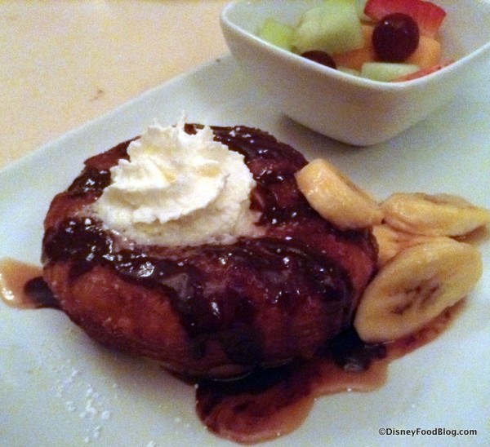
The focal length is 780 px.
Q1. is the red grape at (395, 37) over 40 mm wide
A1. No

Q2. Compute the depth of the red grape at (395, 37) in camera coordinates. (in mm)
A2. 282

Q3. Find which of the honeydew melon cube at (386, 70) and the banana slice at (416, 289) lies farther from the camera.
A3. honeydew melon cube

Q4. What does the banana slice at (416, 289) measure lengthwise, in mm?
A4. 44

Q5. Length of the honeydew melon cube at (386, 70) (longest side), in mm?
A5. 21

